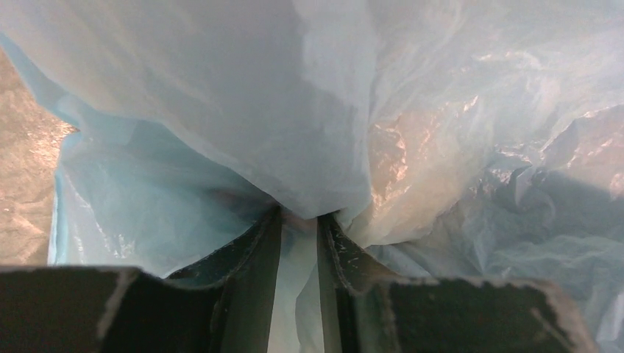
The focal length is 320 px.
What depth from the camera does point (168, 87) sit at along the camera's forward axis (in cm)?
10.4

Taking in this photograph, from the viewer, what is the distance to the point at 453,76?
0.134m

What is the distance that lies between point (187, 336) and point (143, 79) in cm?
8.2

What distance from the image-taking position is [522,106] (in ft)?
0.483

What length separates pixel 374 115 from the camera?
0.136 m

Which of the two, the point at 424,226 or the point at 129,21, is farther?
the point at 424,226

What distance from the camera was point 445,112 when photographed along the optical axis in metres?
0.140

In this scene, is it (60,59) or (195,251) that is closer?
(60,59)

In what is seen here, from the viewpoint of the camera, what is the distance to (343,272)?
3.03 inches

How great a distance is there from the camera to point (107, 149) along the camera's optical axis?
107 millimetres

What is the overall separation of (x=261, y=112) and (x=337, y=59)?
0.110 ft

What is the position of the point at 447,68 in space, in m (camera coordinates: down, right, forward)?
(-0.046, 0.057, 0.132)

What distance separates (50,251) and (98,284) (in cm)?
11.2

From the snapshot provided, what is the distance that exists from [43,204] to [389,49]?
0.436 feet

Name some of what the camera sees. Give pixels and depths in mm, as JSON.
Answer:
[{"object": "peach tint", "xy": [401, 158], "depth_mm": 141}]

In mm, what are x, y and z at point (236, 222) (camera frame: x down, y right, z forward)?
(20, -35, 148)

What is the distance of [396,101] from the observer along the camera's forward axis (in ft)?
0.440

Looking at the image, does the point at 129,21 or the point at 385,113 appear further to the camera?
the point at 385,113
